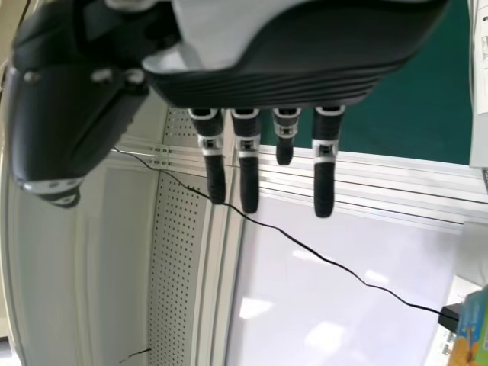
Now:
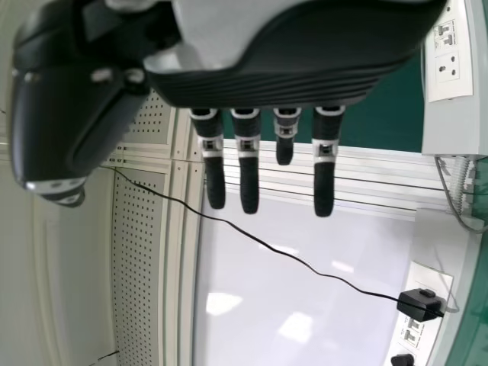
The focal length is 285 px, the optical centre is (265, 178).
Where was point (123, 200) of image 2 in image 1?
[167, 201]
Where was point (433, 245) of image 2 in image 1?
[477, 260]
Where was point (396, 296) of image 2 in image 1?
[439, 310]
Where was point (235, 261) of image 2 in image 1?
[276, 268]
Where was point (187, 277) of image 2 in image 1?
[226, 281]
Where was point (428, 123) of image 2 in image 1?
[476, 136]
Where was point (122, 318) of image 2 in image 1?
[157, 317]
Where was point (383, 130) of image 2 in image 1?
[432, 141]
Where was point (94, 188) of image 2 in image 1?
[136, 190]
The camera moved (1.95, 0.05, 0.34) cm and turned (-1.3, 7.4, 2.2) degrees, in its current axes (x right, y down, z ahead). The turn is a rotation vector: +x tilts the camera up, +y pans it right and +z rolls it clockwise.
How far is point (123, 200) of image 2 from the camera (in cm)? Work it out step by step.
In image 1: (167, 201)
Lens distortion: too large to triangulate
Estimated depth ≈ 82.4 cm
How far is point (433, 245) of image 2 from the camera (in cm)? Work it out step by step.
In image 1: (477, 260)
Lens distortion: too large to triangulate
Estimated depth ≈ 40.0 cm
